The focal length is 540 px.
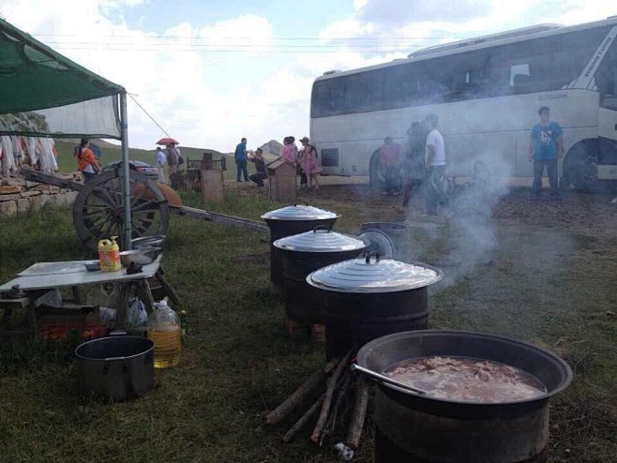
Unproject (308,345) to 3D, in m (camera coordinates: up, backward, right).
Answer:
(-0.94, -4.48, 0.00)

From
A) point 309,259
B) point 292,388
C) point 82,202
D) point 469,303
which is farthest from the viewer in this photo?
point 82,202

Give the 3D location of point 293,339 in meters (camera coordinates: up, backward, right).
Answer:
(-0.92, -4.60, -0.12)

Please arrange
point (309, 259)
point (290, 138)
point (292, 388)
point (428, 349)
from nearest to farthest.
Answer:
point (428, 349)
point (292, 388)
point (309, 259)
point (290, 138)

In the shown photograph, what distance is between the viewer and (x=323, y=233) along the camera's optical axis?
4.53 metres

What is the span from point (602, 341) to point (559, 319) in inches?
24.4

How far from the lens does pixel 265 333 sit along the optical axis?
4801 millimetres

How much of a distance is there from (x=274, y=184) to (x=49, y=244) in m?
7.17

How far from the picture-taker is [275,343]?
14.9 feet

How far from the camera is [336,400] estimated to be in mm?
3252

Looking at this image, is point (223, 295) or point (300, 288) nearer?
point (300, 288)

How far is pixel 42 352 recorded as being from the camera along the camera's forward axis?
4.18m

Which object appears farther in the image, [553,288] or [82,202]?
[82,202]

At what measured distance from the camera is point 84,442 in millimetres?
3104

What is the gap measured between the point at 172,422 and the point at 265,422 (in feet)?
1.96

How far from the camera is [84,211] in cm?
780

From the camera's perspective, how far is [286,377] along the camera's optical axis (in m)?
3.92

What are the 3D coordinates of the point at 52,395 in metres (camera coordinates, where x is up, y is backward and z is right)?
(-1.11, -3.66, -1.73)

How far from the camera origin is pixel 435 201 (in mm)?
10547

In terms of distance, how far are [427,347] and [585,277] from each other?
14.4 ft

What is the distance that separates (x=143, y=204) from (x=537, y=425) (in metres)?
6.67

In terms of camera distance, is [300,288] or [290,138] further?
[290,138]

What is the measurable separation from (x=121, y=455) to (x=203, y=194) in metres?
10.9
